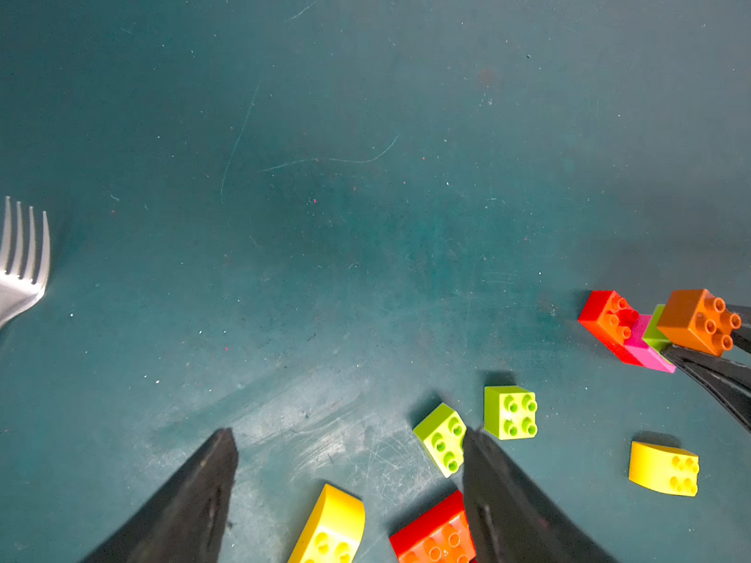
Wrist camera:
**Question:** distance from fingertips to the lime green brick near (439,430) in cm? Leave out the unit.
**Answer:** 15.5

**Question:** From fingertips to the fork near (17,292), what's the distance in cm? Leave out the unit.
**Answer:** 21.8

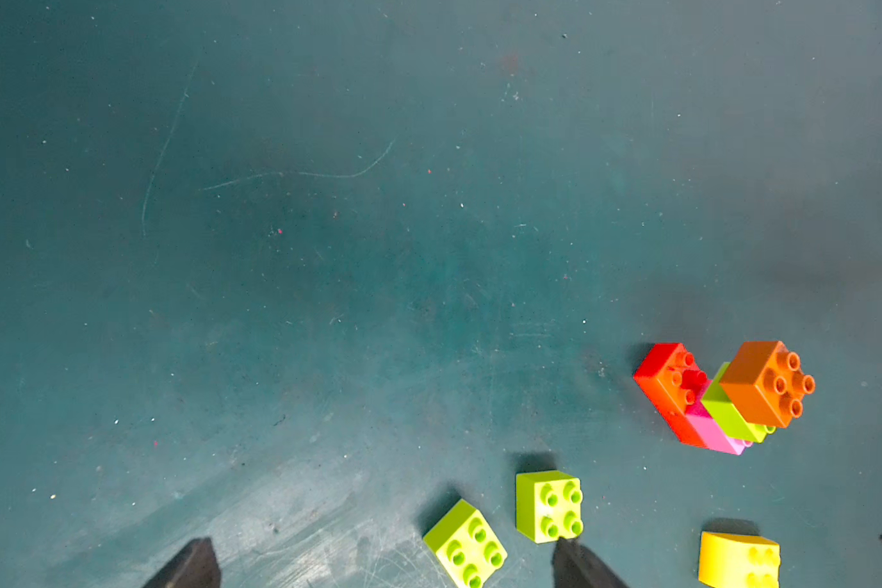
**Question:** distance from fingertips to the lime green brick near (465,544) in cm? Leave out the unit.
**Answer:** 15.4

